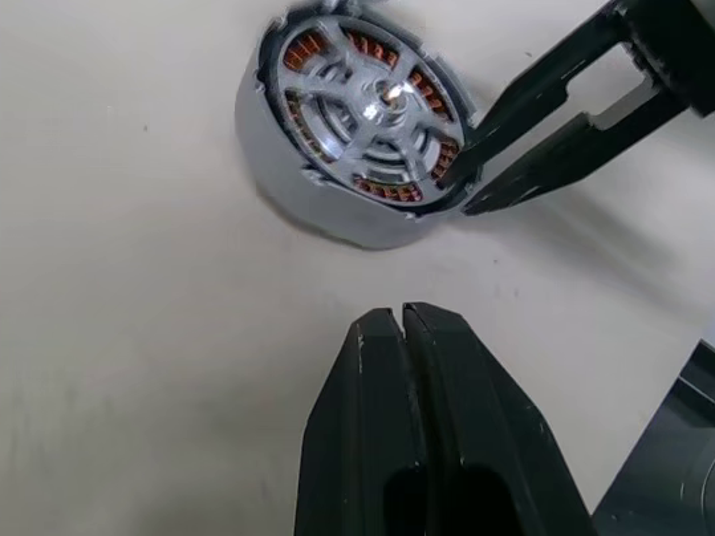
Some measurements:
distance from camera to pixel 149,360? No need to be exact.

Maybe 13 centimeters.

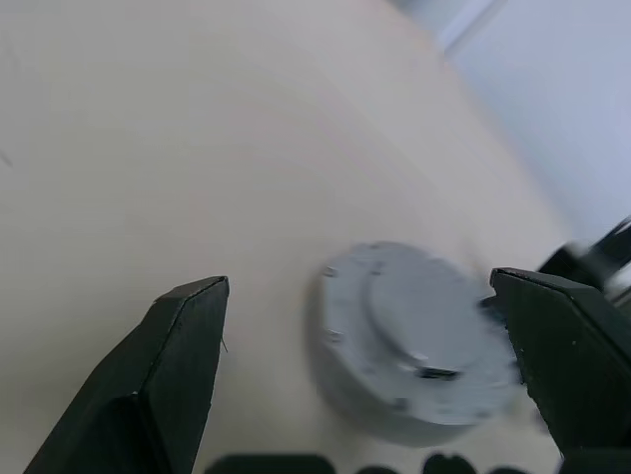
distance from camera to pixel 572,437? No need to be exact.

Maybe 7 centimeters.

